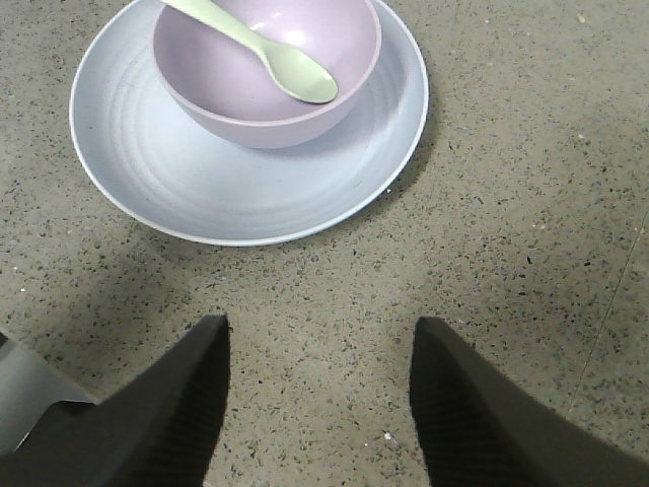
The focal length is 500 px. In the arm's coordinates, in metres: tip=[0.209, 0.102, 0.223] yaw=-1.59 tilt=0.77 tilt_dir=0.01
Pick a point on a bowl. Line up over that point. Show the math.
Bowl: pixel (215, 78)
Going straight down, the gripper lands at: (323, 400)
Gap right in the picture: about -0.074 m
Gap up in the picture: about 0.198 m
Picture right, in the arm's axes = (cos(yaw), sin(yaw)) = (cos(-1.59), sin(-1.59)) = (-0.019, -1.000)
Picture up, in the arm's axes = (-sin(yaw), cos(yaw)) = (1.000, -0.019)
Move = gap right * picture right + gap up * picture up = -0.074 * (-0.019, -1.000) + 0.198 * (1.000, -0.019) = (0.199, 0.070) m
Target = tip + move = (0.209, 0.102) + (0.199, 0.070) = (0.408, 0.172) m
Length of the move = sqrt(0.199^2 + 0.070^2) = 0.211 m
Lined up already (within 0.02 m)? 0.211 >= 0.02, so no
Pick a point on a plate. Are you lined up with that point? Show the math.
Plate: pixel (197, 187)
Going straight down, the gripper lands at: (323, 400)
Gap right in the picture: about -0.077 m
Gap up in the picture: about 0.120 m
Picture right, in the arm's axes = (cos(yaw), sin(yaw)) = (cos(-1.59), sin(-1.59)) = (-0.019, -1.000)
Picture up, in the arm's axes = (-sin(yaw), cos(yaw)) = (1.000, -0.019)
Move = gap right * picture right + gap up * picture up = -0.077 * (-0.019, -1.000) + 0.120 * (1.000, -0.019) = (0.121, 0.075) m
Target = tip + move = (0.209, 0.102) + (0.121, 0.075) = (0.330, 0.177) m
Length of the move = sqrt(0.121^2 + 0.075^2) = 0.142 m
Lined up (within 0.02 m)? 0.142 >= 0.02, so no
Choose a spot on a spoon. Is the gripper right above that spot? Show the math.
Spoon: pixel (294, 71)
Going straight down, the gripper lands at: (323, 400)
Gap right in the picture: about -0.023 m
Gap up in the picture: about 0.208 m
Picture right, in the arm's axes = (cos(yaw), sin(yaw)) = (cos(-1.59), sin(-1.59)) = (-0.019, -1.000)
Picture up, in the arm's axes = (-sin(yaw), cos(yaw)) = (1.000, -0.019)
Move = gap right * picture right + gap up * picture up = -0.023 * (-0.019, -1.000) + 0.208 * (1.000, -0.019) = (0.208, 0.019) m
Target = tip + move = (0.209, 0.102) + (0.208, 0.019) = (0.417, 0.121) m
Length of the move = sqrt(0.208^2 + 0.019^2) = 0.209 m
Lined up (within 0.02 m)? 0.209 >= 0.02, so no
